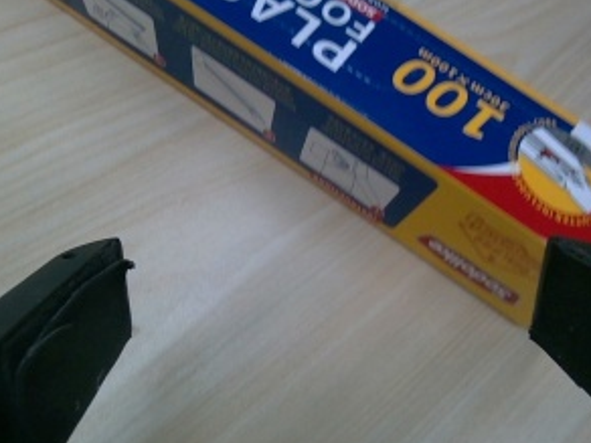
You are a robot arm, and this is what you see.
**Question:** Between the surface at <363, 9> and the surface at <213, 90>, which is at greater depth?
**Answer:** the surface at <213, 90>

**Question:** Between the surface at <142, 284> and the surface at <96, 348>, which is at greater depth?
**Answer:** the surface at <142, 284>

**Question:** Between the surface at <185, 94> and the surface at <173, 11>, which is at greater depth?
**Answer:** the surface at <185, 94>

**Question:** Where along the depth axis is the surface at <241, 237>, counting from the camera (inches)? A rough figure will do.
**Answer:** 7 inches

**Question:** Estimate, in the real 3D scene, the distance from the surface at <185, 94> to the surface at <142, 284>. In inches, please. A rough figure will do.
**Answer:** 3 inches

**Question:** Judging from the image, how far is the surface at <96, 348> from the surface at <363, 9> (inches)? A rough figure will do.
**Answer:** 5 inches

